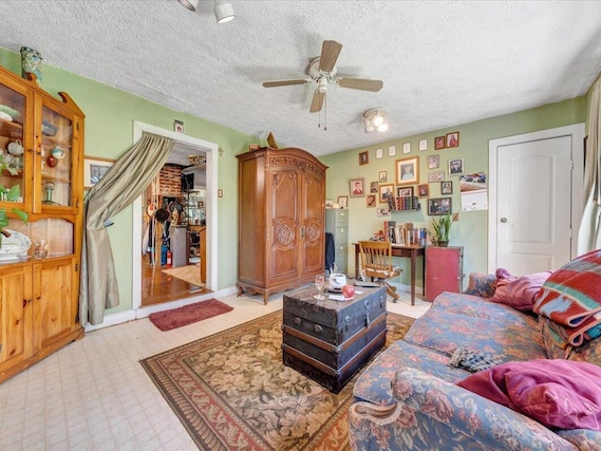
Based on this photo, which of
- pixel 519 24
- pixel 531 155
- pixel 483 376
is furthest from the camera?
pixel 531 155

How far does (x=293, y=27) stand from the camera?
176cm

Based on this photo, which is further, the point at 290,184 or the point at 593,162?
the point at 290,184

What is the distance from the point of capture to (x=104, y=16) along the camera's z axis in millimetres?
1662

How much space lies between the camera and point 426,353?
135 cm

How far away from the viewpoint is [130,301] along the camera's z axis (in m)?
2.70

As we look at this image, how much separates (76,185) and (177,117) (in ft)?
4.65

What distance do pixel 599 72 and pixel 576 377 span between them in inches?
124

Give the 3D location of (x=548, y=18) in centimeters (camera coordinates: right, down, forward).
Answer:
(168, -140, 172)

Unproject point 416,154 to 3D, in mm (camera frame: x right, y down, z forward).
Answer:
(1789, -1093, 3866)

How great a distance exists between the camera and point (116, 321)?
256 cm

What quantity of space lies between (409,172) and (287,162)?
195 cm

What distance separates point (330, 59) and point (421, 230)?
2781 millimetres

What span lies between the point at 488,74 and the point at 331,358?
2.84 m

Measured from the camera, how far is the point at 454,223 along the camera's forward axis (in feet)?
11.8

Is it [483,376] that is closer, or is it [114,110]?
[483,376]

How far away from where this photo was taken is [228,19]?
4.90 ft

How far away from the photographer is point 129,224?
2.71m

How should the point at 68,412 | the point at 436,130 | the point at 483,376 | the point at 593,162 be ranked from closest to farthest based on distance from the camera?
the point at 483,376 < the point at 68,412 < the point at 593,162 < the point at 436,130

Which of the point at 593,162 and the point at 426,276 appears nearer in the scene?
the point at 593,162

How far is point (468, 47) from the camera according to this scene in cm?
198

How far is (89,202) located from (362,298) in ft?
8.73

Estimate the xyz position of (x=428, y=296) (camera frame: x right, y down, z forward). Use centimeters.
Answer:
(176, 98, 346)
